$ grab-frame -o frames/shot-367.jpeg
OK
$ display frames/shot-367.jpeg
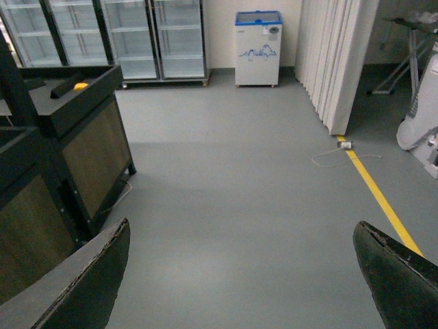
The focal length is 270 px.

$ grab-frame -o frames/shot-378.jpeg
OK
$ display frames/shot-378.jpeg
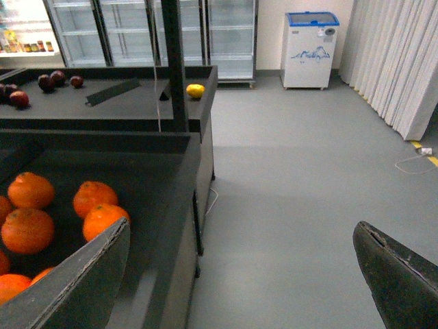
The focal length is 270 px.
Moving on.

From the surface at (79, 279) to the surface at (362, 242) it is 0.089 m.
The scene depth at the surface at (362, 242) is 0.095 m.
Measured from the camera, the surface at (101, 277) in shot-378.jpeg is 0.079 m away.
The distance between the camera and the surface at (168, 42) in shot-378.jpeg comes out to 0.807 m.
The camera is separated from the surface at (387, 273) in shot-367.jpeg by 0.082 m.
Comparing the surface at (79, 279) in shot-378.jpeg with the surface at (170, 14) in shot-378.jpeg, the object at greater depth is the surface at (170, 14) in shot-378.jpeg.
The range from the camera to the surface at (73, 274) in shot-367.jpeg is 0.069 m.
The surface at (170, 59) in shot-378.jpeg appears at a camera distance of 0.828 m.
